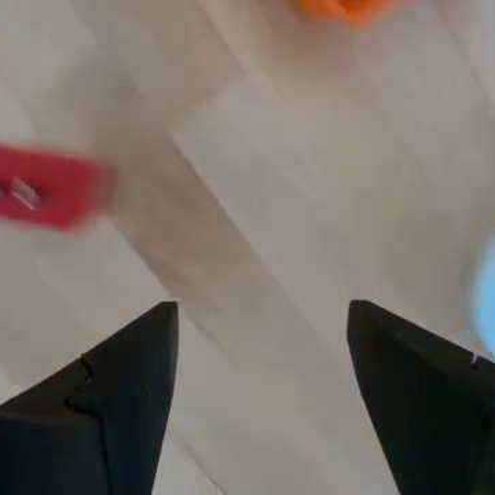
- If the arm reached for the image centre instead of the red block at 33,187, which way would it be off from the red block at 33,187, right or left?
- Right.
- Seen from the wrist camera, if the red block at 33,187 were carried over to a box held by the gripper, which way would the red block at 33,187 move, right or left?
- Right.
